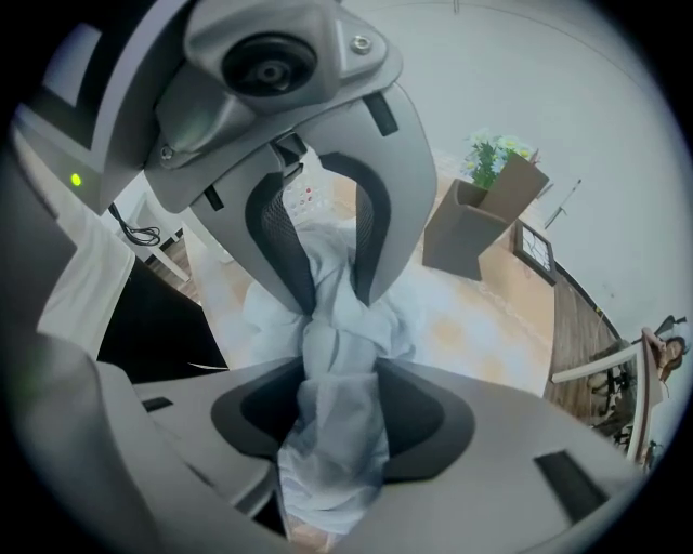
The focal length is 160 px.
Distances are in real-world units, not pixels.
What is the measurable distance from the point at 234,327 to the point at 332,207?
0.26 m

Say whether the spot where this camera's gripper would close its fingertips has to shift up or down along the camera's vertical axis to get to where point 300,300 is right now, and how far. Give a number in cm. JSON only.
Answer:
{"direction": "up", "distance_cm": 3.8}

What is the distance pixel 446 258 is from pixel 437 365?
131 millimetres

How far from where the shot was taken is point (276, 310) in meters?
0.11

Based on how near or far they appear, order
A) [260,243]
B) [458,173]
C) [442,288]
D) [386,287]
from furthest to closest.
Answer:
[458,173]
[442,288]
[386,287]
[260,243]

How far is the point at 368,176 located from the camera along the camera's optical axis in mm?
54

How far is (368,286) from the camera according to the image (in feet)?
0.29

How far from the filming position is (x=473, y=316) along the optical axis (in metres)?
0.17

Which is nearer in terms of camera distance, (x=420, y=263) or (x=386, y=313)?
(x=386, y=313)

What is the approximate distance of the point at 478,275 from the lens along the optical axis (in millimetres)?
201

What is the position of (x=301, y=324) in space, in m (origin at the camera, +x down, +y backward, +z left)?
(0.034, -0.108, 0.030)

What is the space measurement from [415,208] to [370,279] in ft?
0.14

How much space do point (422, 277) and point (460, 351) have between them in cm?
10.3

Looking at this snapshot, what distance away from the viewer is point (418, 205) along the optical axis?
0.06m

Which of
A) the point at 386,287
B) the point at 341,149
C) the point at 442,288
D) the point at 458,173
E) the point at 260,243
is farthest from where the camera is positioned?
the point at 458,173

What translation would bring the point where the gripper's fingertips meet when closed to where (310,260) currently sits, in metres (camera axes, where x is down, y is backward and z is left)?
(-0.063, -0.004, 0.017)

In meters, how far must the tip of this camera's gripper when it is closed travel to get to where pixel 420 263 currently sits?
0.18

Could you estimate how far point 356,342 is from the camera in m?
0.09

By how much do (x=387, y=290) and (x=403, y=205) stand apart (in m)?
0.06

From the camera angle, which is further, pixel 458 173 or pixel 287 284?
pixel 458 173

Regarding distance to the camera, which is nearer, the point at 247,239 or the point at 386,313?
the point at 247,239

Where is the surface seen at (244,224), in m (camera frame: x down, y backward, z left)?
(-0.021, -0.060, 0.042)

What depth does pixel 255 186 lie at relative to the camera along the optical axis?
5.2 centimetres

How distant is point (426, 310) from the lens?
182 millimetres

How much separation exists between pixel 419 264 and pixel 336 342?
0.18 metres

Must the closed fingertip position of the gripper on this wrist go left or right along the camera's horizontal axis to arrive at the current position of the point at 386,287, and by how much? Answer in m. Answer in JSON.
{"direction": "right", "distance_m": 0.032}

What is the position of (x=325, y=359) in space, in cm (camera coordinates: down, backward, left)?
(4.6, -8.3, 1.1)
